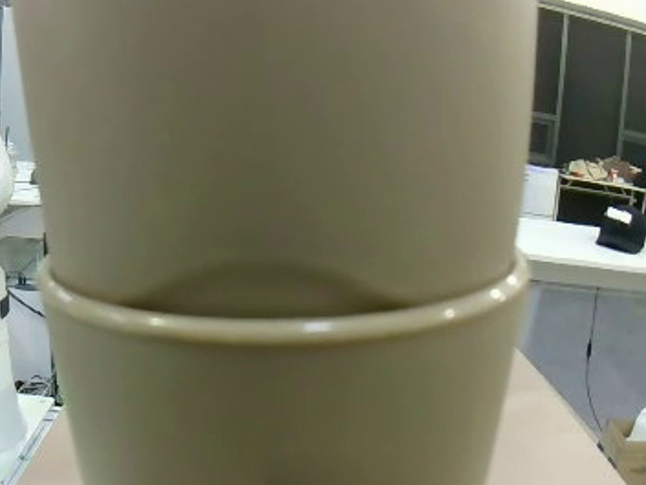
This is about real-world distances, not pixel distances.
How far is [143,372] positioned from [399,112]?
0.043m

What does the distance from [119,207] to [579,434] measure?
2.475 feet

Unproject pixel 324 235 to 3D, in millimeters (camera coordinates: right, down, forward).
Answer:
(0, -1, 71)

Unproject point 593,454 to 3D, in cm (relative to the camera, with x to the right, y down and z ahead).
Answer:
(31.3, 22.9, 66.6)

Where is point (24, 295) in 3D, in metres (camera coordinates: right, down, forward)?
(-1.257, 0.209, 2.542)

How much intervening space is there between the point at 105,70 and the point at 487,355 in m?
0.060

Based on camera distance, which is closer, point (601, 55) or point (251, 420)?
point (251, 420)

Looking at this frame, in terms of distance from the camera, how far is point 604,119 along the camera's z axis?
21.367 feet

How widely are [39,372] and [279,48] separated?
113.50 inches

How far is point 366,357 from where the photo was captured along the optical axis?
74 mm

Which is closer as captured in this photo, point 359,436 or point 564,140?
point 359,436

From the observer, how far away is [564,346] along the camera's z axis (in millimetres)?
3826

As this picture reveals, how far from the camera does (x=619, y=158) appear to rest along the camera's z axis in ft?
21.703

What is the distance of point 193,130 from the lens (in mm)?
67

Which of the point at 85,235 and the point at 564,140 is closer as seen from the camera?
the point at 85,235

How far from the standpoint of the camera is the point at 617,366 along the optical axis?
11.826 ft

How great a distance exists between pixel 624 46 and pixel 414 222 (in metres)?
7.325

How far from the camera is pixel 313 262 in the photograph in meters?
0.072

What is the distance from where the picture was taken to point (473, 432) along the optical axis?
89 mm

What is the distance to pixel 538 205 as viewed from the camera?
15.920ft
